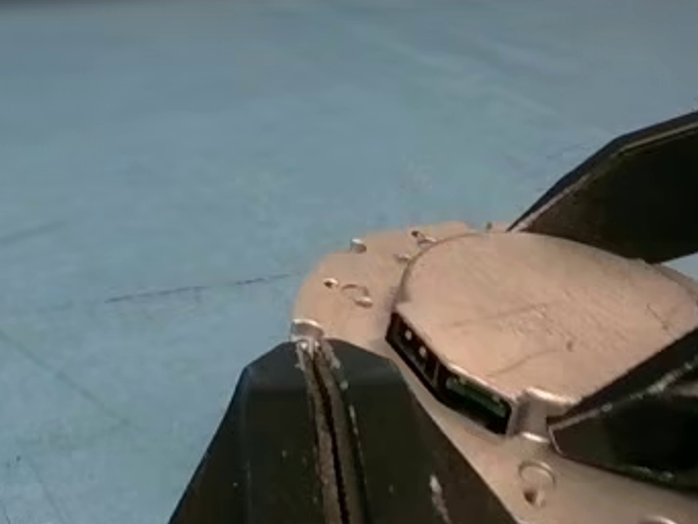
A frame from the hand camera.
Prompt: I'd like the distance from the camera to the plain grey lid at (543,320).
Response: around 14.0 centimetres

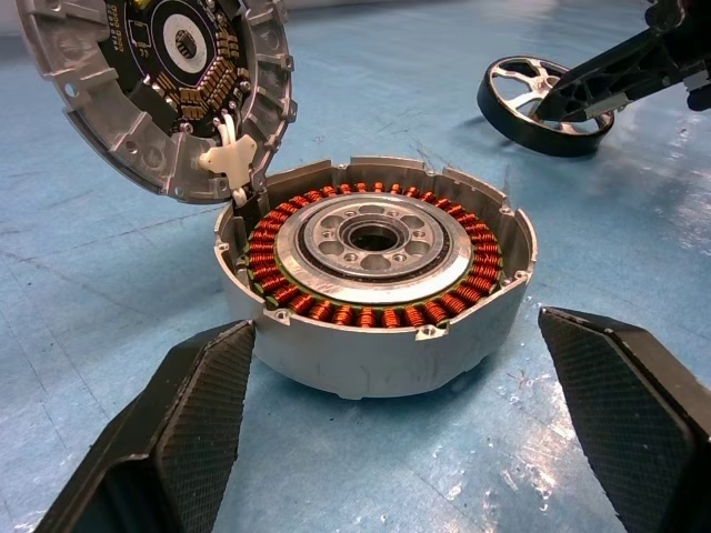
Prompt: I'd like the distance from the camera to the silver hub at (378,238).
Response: around 14.4 centimetres

